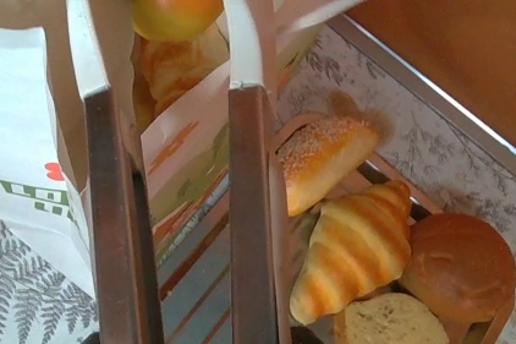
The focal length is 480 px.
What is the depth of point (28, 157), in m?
0.214
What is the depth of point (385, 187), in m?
0.407
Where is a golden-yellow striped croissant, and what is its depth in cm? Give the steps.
Pixel: (360, 240)
Edge pixels: (330, 200), (367, 294)
Apparent size = √((367 − 330)² + (294 − 200)²) = 101 px
Physical size ≈ 8.0 cm
Depth = focal length × physical size ÷ apparent size = 480 × 8.0 ÷ 101 = 38.0 cm
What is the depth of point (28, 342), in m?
0.356
